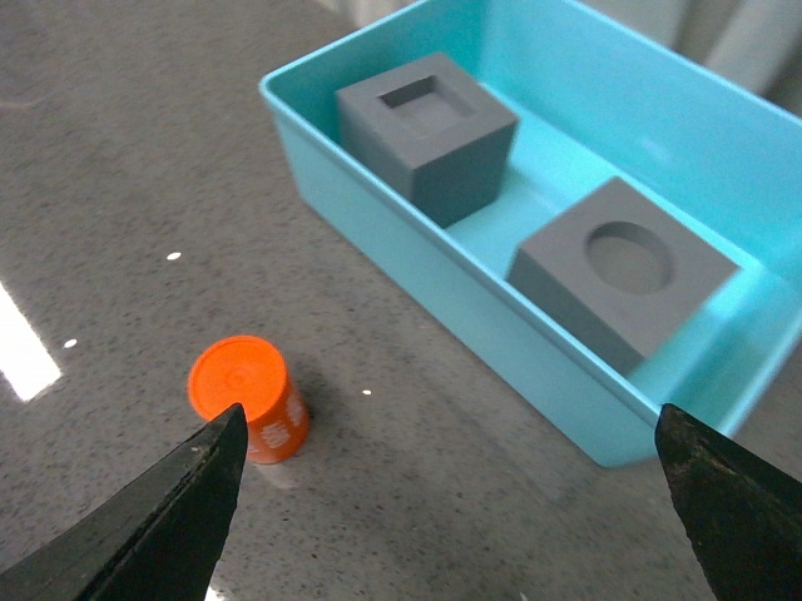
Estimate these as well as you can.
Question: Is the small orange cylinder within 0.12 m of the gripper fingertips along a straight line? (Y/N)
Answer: N

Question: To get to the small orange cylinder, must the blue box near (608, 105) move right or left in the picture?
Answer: left

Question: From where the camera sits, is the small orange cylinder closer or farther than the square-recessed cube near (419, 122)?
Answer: closer

